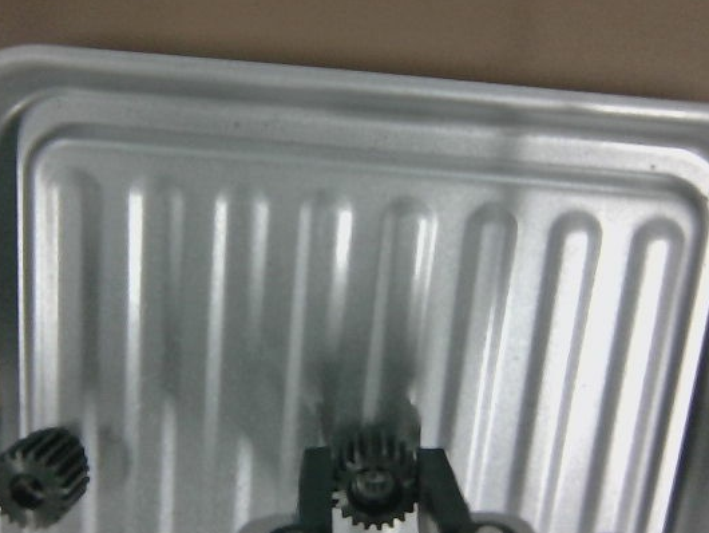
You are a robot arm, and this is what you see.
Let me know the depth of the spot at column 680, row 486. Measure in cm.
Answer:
16.5 centimetres.
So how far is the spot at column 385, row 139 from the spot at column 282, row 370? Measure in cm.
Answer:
6.1 centimetres.
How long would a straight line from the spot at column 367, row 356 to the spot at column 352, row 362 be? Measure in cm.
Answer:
0.4 centimetres.
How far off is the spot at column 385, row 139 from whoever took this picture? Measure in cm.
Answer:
14.4 centimetres.
